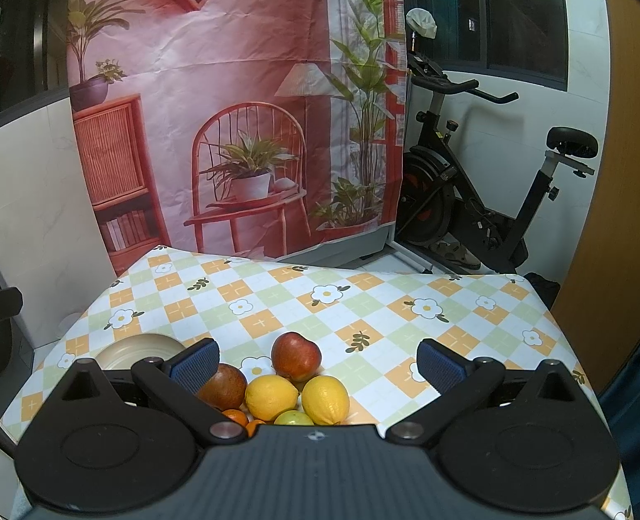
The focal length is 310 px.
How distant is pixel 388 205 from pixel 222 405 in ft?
4.09

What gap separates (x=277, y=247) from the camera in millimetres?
1171

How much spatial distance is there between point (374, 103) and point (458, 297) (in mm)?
910

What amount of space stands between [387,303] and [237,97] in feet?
2.46

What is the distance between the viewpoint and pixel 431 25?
126.8 centimetres

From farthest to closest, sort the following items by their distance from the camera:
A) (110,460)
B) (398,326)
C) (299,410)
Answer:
(398,326), (299,410), (110,460)

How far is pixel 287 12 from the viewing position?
765mm

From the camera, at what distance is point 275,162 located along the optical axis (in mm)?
1014

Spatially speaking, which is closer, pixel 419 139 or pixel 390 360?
pixel 390 360

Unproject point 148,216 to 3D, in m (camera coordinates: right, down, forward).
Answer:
(-0.523, -0.135, 0.837)

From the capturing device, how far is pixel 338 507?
3.6 centimetres

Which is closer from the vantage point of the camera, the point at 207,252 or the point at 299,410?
the point at 299,410

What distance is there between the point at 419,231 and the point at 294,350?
1.26 m

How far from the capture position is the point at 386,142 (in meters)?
1.24

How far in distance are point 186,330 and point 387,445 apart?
1.593 feet

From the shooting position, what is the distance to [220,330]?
471 mm

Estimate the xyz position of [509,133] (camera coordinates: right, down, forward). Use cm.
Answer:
(88.6, -59.5, 115.8)

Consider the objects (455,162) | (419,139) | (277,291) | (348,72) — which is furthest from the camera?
(419,139)

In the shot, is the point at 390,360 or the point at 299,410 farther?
the point at 390,360

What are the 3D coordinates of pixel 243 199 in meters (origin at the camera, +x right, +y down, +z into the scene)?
(-0.259, -0.204, 1.010)

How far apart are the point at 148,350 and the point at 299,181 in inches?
32.94

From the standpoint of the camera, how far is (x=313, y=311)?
0.51 metres

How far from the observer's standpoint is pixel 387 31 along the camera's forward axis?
0.98 m
